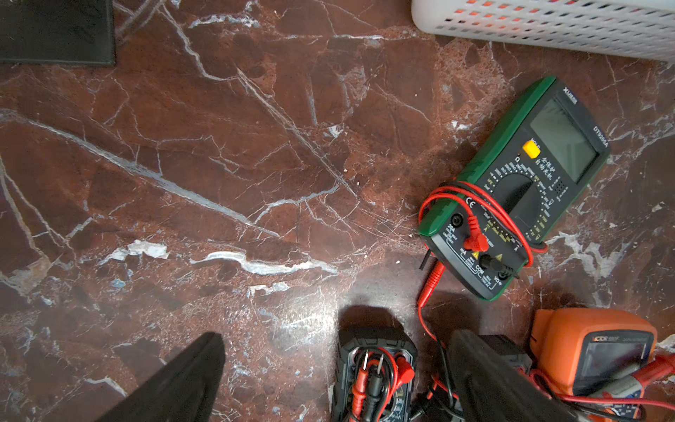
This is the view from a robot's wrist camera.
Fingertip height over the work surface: 117 mm
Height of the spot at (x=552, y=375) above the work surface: 34 mm
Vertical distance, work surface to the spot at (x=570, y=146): 28 mm
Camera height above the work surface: 208 mm
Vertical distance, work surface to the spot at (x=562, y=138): 28 mm
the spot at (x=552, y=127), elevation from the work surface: 28 mm
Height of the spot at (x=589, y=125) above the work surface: 27 mm
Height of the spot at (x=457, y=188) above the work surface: 37 mm
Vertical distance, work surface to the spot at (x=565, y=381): 41 mm
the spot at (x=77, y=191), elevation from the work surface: 0 mm
